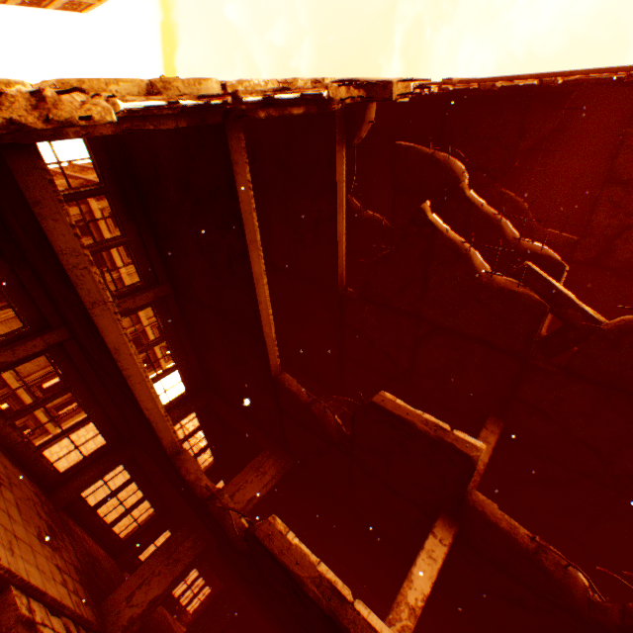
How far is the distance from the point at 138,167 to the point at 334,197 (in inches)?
199

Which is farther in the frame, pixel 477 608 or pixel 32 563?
pixel 477 608

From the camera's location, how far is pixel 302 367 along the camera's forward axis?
1328 centimetres

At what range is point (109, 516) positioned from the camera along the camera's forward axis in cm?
4259

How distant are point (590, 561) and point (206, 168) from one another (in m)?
13.2

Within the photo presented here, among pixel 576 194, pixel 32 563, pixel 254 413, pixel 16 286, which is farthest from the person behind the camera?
pixel 576 194

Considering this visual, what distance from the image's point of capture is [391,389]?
33.7 feet

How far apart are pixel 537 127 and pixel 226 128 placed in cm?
956

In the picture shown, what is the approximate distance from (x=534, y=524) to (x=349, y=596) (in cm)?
801

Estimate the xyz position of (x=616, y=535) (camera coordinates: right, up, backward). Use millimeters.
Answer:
(6995, -5105, -7375)

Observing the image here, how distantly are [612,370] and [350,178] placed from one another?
39.3ft

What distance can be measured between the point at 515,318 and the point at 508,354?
962 millimetres

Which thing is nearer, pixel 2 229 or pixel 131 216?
pixel 2 229

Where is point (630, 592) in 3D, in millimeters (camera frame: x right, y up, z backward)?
(7767, -6837, -7828)

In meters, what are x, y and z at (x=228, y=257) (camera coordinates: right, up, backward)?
(-2.00, 1.34, -7.22)

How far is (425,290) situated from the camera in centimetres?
774

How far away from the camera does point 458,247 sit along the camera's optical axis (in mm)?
6734

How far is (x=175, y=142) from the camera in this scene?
6.51m

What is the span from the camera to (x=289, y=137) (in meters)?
8.28

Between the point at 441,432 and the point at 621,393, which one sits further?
the point at 621,393

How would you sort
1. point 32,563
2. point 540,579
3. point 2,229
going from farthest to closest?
1. point 2,229
2. point 32,563
3. point 540,579

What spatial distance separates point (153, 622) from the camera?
11.6 meters

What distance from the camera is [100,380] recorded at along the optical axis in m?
9.78
